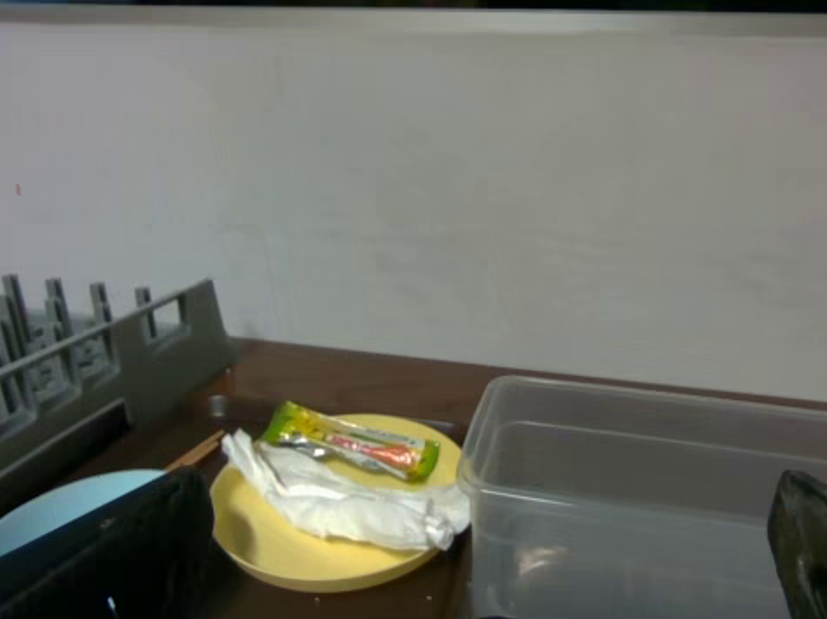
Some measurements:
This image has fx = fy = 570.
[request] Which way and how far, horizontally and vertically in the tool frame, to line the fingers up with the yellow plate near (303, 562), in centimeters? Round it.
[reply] left: 12 cm, down: 22 cm
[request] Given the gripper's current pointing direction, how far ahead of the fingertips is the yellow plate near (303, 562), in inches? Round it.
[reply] roughly 7 in
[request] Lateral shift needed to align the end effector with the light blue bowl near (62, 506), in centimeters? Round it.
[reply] left: 26 cm
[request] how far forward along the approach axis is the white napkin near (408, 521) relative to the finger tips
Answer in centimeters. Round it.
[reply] roughly 19 cm
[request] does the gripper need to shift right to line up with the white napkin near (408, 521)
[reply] no
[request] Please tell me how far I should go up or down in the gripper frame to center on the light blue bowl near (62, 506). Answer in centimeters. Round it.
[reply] down: 18 cm
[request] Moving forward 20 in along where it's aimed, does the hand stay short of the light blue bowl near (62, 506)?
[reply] no
